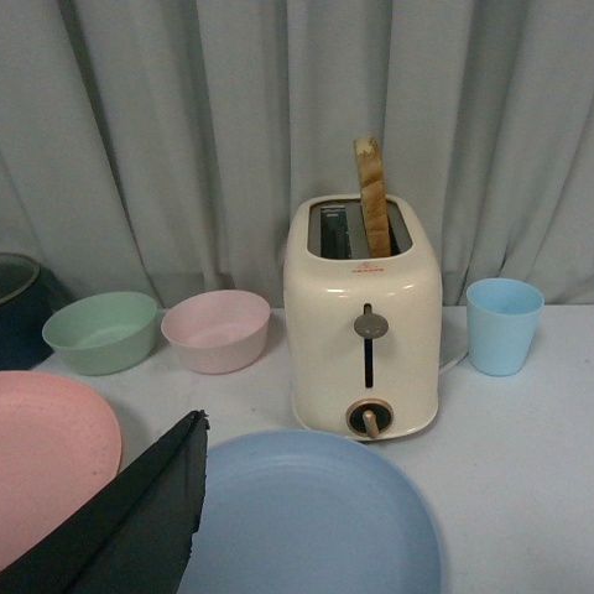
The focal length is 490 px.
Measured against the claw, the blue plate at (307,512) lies left.
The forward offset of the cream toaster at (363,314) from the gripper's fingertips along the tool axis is nine inches.
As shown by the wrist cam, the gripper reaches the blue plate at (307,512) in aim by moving down.
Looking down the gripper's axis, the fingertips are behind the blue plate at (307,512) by six inches.
